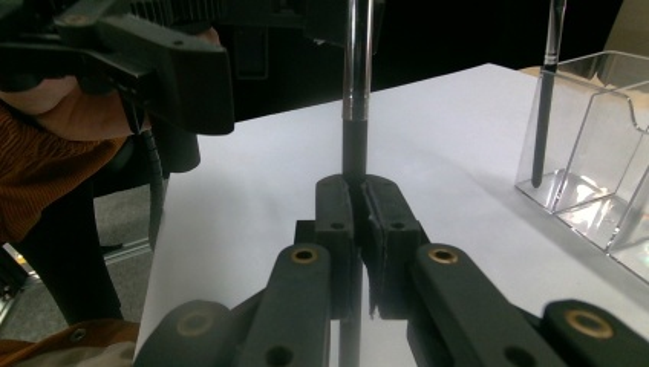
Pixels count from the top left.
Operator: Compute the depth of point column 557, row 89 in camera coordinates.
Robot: 21.3 cm
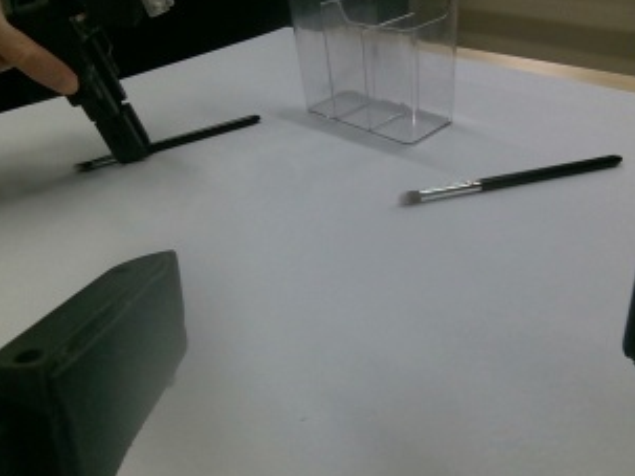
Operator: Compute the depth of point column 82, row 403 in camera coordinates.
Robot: 6.2 cm
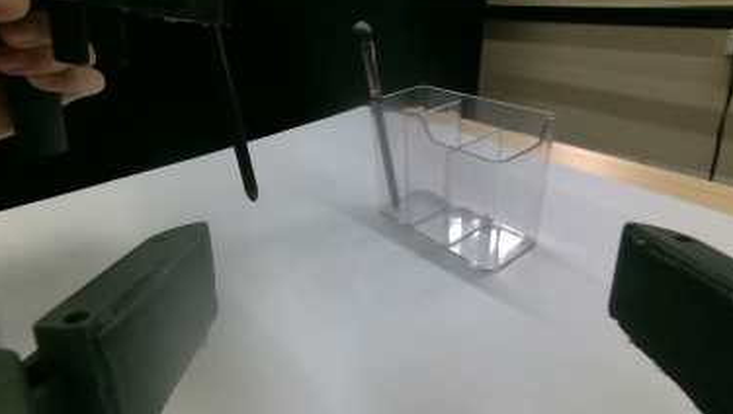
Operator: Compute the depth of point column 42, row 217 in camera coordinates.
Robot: 42.8 cm
